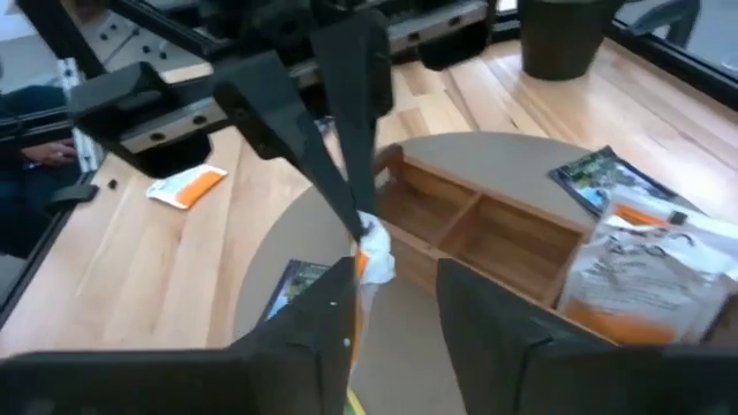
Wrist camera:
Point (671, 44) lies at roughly 0.444 metres from the camera.
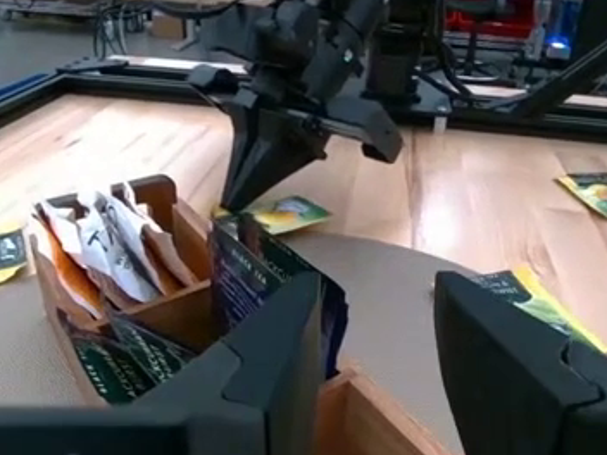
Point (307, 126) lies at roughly 0.382 metres from the camera.
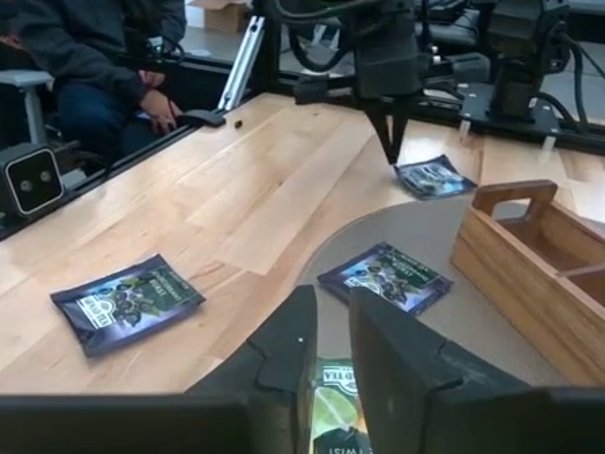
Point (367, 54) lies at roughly 0.365 metres from the camera.
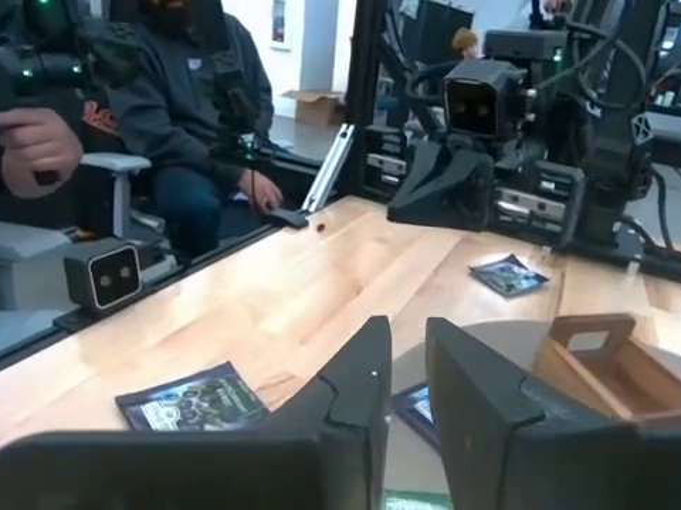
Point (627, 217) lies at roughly 0.596 metres from the camera.
